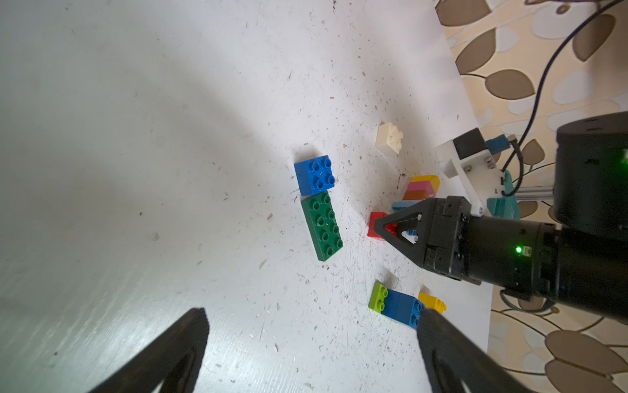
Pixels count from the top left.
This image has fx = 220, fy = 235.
the white brick at pixel (390,138) grasp width (cm): 3.5
